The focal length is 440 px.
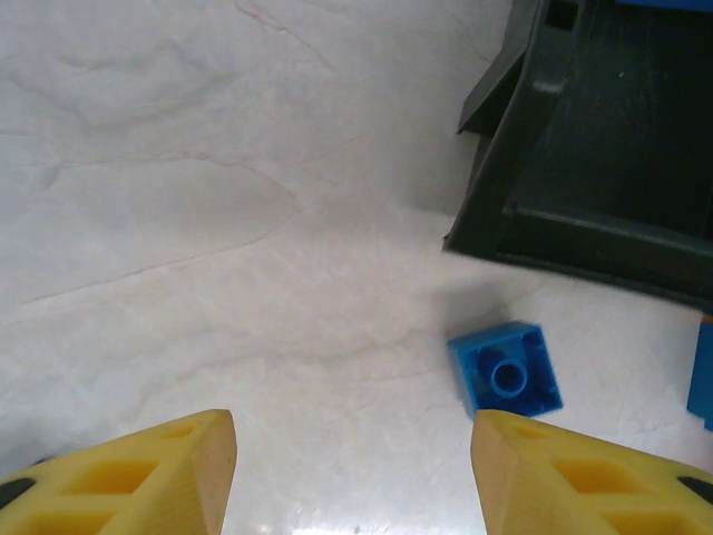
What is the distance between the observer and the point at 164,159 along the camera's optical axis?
0.583 ft

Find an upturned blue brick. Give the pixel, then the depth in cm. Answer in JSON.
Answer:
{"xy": [504, 378], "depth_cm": 16.4}

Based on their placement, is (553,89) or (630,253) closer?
(553,89)

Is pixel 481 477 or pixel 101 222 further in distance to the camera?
pixel 101 222

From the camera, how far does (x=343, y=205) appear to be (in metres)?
0.179

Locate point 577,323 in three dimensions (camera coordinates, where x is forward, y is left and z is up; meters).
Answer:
(0.181, -0.095, -0.023)

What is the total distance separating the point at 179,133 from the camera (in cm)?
17.8

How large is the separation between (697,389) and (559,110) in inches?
5.05

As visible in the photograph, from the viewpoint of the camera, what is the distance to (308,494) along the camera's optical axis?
17.9 cm

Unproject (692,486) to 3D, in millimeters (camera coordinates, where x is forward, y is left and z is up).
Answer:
(60, -48, -30)

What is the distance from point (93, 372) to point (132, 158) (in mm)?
89

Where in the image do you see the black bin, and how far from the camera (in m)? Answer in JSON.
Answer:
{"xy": [602, 146], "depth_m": 0.180}

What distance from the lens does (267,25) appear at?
0.587ft

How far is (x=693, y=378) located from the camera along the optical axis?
18.1cm

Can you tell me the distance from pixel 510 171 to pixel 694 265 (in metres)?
0.074

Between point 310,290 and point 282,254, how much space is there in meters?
0.018

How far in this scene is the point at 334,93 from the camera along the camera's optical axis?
179mm

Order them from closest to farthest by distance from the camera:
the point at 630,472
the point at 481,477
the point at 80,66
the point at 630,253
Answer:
the point at 630,472
the point at 481,477
the point at 630,253
the point at 80,66

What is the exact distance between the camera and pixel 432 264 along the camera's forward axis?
180 millimetres
